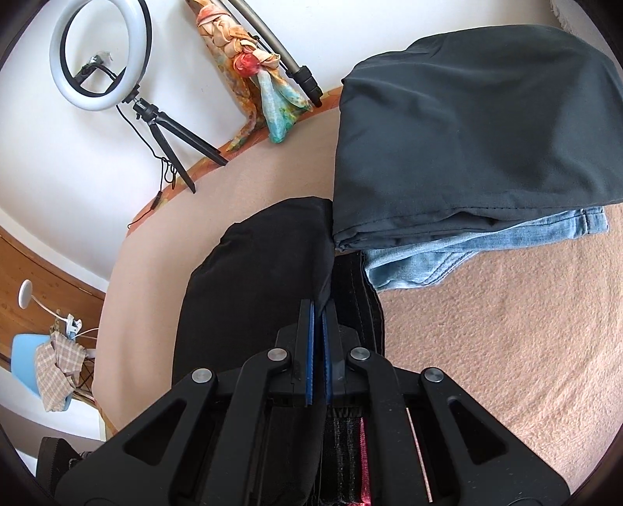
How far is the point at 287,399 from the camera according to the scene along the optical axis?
0.211ft

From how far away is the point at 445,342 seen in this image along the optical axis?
12.5 cm

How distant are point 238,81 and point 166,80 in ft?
0.540

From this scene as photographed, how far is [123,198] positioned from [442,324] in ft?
2.774

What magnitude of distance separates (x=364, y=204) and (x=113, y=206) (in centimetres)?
87.7

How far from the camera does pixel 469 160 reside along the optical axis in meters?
0.102

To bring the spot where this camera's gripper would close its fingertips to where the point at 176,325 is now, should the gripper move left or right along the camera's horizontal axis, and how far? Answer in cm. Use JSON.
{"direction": "left", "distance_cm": 17.3}

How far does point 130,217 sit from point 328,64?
789 mm

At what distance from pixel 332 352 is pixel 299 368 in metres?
0.013

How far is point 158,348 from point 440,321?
0.332m

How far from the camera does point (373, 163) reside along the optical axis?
128 millimetres

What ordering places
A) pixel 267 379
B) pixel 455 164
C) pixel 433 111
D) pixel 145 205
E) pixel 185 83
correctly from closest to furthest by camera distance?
pixel 267 379
pixel 455 164
pixel 433 111
pixel 185 83
pixel 145 205

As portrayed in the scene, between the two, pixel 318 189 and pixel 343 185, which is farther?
pixel 318 189

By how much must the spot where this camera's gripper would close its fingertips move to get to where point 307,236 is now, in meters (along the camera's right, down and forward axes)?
(-0.004, -0.042, 0.016)

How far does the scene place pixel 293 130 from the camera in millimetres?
324

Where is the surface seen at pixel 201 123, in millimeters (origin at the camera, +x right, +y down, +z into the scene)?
(-227, -249, 405)

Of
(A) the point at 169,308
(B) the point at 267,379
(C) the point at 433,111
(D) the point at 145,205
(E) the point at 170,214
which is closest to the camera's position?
(B) the point at 267,379

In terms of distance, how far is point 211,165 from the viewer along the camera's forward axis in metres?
0.432

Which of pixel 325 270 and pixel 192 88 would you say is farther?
pixel 192 88

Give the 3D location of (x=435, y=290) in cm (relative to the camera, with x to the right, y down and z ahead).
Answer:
(8.3, 3.0, 14.4)

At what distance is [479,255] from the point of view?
138mm

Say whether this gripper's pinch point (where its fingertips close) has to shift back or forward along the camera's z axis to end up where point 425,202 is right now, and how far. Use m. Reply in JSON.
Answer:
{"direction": "back", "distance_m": 0.031}

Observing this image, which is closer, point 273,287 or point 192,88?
point 273,287

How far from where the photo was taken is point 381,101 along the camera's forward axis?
0.154 m

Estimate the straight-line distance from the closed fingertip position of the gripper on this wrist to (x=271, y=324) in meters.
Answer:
0.032

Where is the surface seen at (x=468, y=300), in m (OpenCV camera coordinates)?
(0.101, 0.036, 0.129)

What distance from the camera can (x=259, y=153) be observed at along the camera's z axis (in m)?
0.341
